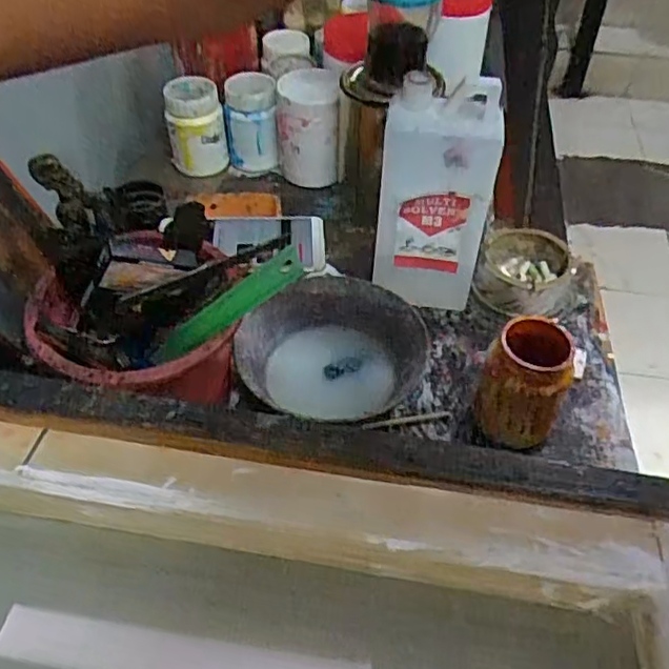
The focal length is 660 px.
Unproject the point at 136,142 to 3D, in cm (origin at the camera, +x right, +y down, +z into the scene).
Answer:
(-26.6, -25.7, 88.7)

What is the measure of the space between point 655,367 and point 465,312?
1.269 meters

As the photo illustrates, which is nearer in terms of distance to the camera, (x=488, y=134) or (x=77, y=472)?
(x=77, y=472)

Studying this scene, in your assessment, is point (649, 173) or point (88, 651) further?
point (649, 173)

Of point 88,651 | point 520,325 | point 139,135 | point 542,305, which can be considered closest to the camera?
point 88,651

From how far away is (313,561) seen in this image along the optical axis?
31.8 cm

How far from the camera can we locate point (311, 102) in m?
0.720

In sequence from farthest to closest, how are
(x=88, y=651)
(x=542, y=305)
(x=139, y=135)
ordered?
(x=139, y=135) → (x=542, y=305) → (x=88, y=651)

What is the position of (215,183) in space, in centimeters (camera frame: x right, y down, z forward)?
(-15.0, -19.0, 83.2)

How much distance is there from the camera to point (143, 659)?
290mm

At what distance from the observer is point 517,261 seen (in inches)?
27.11

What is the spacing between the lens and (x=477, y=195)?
1.825 feet

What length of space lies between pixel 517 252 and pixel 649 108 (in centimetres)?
227.8

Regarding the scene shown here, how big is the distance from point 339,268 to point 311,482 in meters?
0.413

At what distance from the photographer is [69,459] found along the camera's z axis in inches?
12.33

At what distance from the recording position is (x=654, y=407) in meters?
1.660

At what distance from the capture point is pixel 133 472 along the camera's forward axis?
0.311m

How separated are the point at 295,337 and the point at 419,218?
15.2 cm

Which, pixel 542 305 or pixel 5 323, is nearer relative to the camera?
pixel 5 323

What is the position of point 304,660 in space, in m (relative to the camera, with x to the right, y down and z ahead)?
(-0.013, 0.144, 0.293)

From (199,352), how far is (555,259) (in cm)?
41.3

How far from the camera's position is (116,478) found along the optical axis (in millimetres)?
308

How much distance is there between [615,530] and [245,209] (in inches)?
19.97
